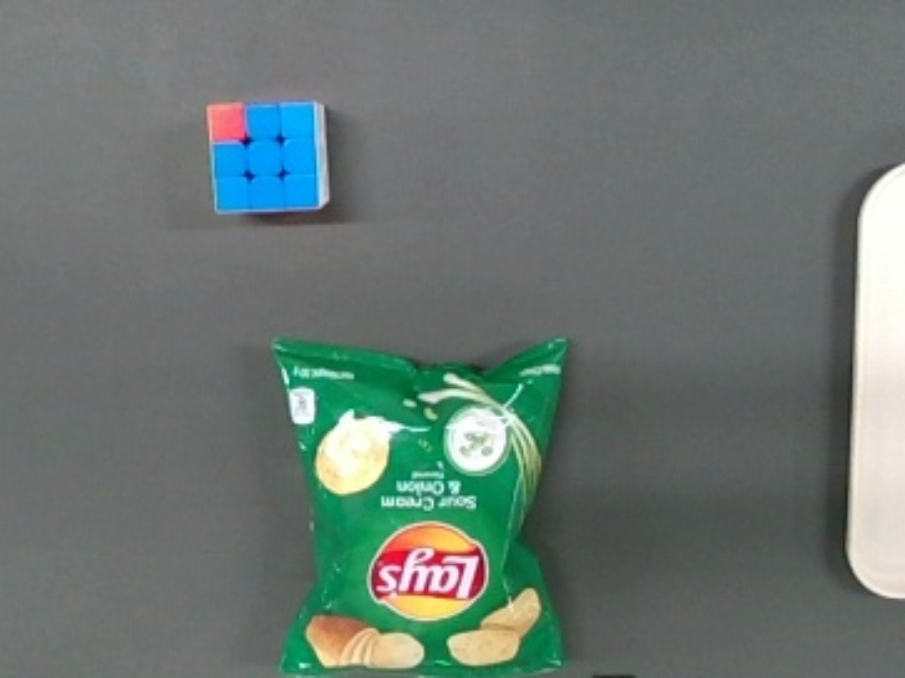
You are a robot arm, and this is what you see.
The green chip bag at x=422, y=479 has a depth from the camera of 21.0 inches.
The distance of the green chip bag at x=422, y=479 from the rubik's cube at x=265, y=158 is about 7.6 inches.
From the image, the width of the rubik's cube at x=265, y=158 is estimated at 2.3 inches.
